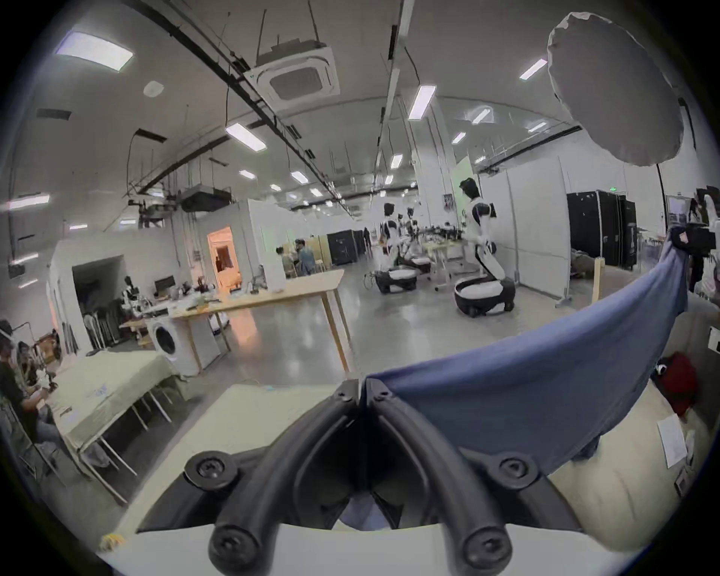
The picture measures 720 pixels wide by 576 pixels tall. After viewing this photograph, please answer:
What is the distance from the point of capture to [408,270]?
11.789 feet

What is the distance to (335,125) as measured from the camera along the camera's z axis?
225.18 inches

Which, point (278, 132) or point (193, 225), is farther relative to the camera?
point (193, 225)

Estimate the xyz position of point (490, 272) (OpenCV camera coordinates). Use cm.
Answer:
(148.5, -18.7, 214.5)

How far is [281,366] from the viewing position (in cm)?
195.8

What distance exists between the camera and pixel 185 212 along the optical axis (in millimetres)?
5353

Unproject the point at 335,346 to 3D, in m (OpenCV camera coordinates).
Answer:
(-0.267, 0.619, 2.229)

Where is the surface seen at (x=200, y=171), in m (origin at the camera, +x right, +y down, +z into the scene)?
(-5.615, -4.133, 5.370)

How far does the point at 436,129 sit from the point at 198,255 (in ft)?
27.757

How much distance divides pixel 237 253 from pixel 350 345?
5927mm

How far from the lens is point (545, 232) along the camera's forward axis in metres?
1.975

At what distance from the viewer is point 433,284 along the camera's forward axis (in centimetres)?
374.8

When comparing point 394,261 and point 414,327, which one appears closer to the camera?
point 414,327

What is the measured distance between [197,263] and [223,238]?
128.8cm

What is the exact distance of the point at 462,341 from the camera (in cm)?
179.1

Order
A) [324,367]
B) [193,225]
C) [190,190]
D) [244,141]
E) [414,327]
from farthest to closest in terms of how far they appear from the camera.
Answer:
[193,225] > [190,190] > [244,141] > [414,327] > [324,367]

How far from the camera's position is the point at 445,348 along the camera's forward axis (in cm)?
175.9

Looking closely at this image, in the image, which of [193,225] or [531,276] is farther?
[193,225]

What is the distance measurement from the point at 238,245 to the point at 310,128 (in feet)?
15.021

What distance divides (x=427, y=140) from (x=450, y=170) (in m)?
1.033

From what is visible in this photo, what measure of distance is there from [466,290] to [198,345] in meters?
3.091

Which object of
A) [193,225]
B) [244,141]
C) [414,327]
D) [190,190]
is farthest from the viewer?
[193,225]

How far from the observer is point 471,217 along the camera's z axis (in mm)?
2034
